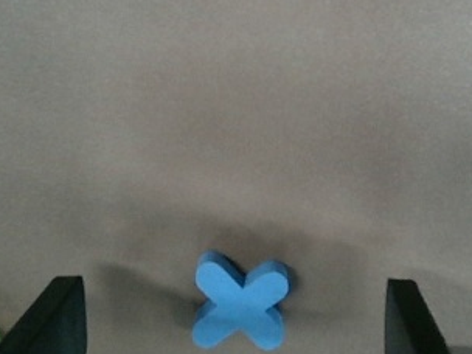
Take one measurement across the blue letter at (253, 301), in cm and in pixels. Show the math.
Actual size: about 2.0 cm
Edges: (204, 300), (281, 302)
Size in the image = sqrt((281 - 204)^2 + (302 - 300)^2) = 77 px
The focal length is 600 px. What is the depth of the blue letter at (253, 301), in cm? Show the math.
Depth = focal length * actual size / size in the image = 600 * 2.0 / 77 = 15.6 cm
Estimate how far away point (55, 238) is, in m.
0.16
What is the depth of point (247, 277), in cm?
16.0
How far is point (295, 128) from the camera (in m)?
0.16
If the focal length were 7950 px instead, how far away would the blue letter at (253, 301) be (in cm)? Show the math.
Depth = focal length * actual size / size in the image = 7950 * 2.0 / 77 = 206.5 cm
